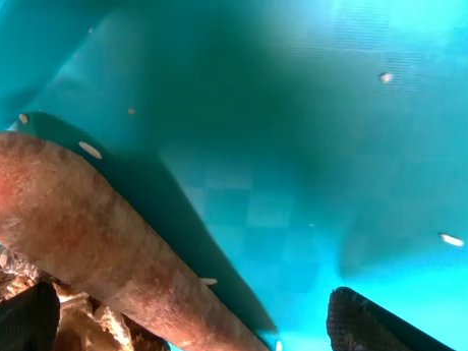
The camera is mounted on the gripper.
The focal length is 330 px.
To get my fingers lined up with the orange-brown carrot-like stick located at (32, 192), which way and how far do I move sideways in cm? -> 3.3cm left
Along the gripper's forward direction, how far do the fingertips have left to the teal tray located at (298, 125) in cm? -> ~1.1cm
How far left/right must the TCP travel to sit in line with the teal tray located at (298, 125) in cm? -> 2.7cm right
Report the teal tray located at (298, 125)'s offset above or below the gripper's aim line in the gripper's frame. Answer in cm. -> 4.9cm up
